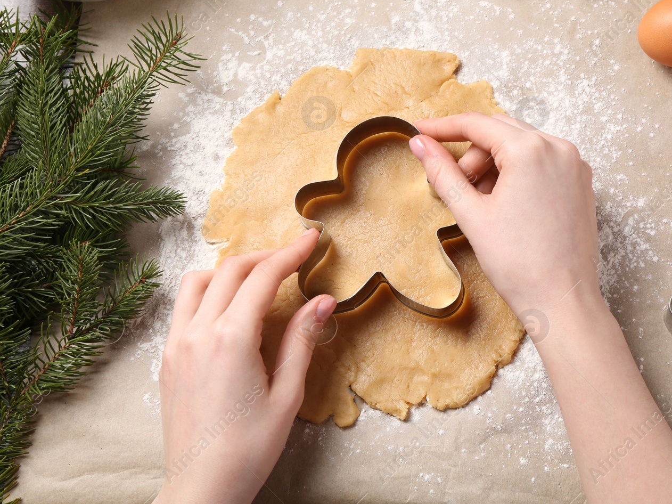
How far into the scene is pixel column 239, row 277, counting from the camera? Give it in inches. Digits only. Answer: 13.3
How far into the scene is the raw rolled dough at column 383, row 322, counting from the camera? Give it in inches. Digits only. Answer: 14.4
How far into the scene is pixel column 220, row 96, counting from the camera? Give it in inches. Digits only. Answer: 15.9
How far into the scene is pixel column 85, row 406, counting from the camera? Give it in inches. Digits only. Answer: 14.4
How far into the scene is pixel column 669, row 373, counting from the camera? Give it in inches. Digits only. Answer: 14.5
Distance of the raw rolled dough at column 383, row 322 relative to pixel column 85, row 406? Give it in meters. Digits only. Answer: 0.173
